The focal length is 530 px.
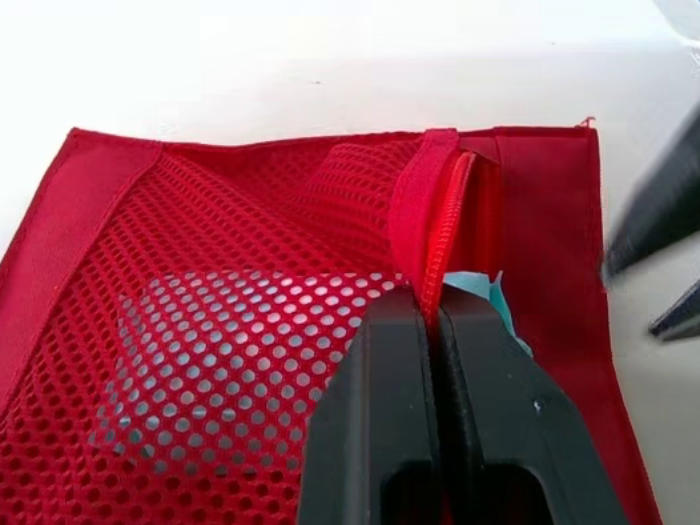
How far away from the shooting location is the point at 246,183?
0.182 m

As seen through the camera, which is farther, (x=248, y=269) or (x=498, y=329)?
(x=248, y=269)

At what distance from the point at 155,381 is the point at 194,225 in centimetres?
5.2

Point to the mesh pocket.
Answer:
(238, 331)

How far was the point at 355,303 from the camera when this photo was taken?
0.114 m

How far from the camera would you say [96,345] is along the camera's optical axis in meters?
0.131

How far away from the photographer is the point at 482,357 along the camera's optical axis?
0.067 metres

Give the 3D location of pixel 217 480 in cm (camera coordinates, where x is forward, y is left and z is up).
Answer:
(10.3, 2.6, -4.2)

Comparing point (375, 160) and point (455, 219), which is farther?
point (375, 160)

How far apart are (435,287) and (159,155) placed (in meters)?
0.135

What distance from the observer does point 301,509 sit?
0.185 feet

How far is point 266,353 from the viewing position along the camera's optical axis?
0.373 ft

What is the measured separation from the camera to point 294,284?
0.402 feet

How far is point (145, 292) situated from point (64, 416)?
1.31 inches

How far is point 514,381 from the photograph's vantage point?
64mm

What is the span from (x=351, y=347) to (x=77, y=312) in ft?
0.337

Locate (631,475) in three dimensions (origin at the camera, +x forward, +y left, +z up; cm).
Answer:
(12.7, -7.0, -5.3)

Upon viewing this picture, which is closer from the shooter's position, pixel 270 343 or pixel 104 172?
pixel 270 343
